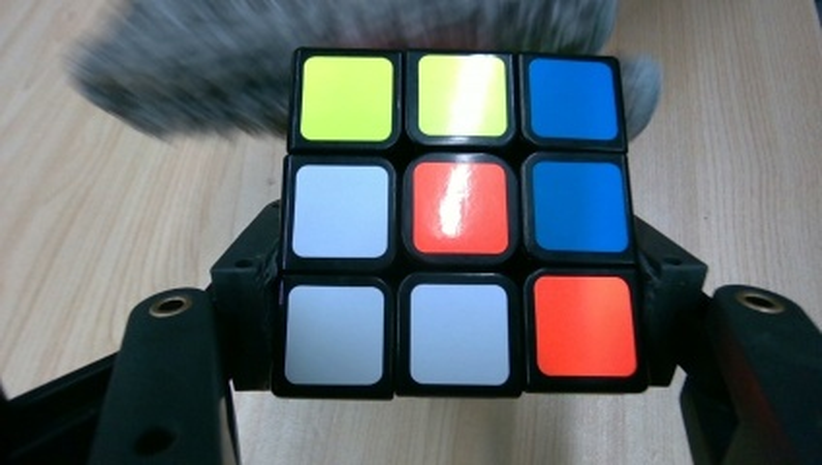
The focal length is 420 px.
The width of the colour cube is 5.9 centimetres.
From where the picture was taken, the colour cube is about 6.7 centimetres away.
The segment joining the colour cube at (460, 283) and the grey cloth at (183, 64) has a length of 7.8 centimetres.
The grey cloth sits 9.3 centimetres from the camera.
